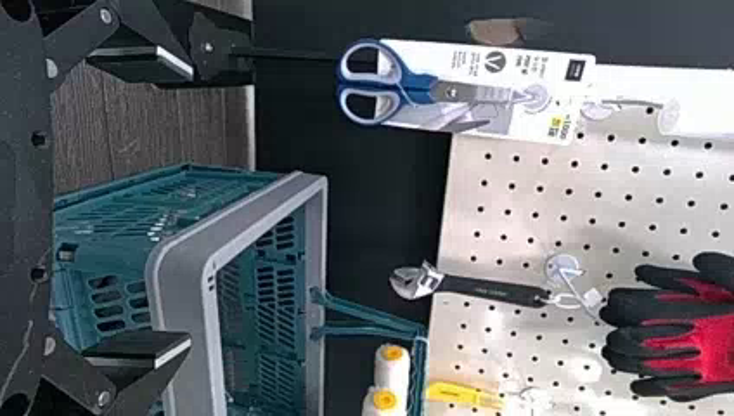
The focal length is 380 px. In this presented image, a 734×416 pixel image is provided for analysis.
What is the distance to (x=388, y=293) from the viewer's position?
1.719ft

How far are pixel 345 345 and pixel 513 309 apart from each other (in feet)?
0.81

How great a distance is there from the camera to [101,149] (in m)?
0.29

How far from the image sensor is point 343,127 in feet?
1.60

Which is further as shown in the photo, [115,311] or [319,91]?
[319,91]

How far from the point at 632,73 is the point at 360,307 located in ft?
1.16

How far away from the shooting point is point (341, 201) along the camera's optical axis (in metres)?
0.51

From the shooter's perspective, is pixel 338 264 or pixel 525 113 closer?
pixel 525 113

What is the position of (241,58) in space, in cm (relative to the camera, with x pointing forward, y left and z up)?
(46.4, 15.7, 18.5)

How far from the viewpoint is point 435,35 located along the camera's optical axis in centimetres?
44.3

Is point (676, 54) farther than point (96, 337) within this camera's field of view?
Yes

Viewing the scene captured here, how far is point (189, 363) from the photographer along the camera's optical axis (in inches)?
7.54

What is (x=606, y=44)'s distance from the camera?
0.41 metres

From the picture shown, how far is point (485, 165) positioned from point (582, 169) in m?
0.10

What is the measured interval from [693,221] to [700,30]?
8.00 inches

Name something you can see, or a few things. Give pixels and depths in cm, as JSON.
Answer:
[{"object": "basket", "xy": [186, 250], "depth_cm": 18.1}]

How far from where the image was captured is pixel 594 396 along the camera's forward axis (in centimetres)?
44.1

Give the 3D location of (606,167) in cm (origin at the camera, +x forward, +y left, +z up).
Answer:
(38.3, -24.6, 4.1)
